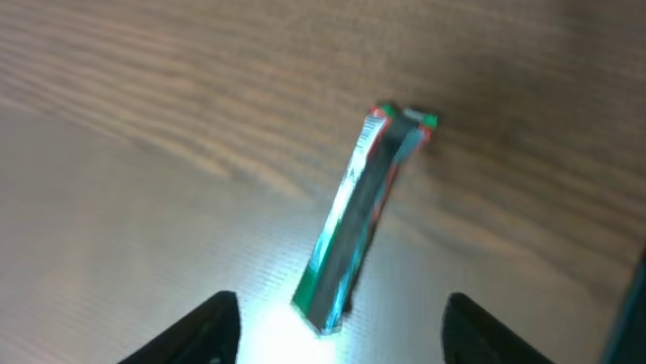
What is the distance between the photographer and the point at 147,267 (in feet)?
0.846

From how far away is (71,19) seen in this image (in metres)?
0.275

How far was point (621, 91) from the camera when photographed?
0.623 ft

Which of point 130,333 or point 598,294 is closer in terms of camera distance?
point 598,294

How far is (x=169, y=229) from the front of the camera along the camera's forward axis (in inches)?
10.00

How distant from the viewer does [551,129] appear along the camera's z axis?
19.8 centimetres

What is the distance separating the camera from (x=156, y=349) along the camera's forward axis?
0.064m

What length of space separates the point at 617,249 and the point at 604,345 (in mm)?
52

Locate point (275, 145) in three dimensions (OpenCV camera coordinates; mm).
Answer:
(-30, -23, 236)

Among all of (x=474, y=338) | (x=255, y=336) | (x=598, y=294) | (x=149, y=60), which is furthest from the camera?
(x=149, y=60)

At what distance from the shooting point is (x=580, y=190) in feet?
0.636

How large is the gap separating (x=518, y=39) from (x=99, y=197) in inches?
11.62

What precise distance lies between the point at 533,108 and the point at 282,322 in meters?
0.199

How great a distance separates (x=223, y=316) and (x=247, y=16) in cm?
21.3

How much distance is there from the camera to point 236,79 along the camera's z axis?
0.798 ft

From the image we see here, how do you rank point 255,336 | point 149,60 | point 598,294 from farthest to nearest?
1. point 149,60
2. point 255,336
3. point 598,294

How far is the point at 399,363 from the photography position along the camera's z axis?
8.51 inches

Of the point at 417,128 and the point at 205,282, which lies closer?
the point at 417,128

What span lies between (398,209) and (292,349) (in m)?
0.112

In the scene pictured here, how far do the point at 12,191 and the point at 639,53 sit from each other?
42.7 centimetres

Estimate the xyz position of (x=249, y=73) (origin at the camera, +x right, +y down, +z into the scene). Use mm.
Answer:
(-48, -71, 241)

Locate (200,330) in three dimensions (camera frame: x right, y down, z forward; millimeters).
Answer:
(-24, 29, 73)

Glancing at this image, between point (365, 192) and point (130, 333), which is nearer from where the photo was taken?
point (365, 192)
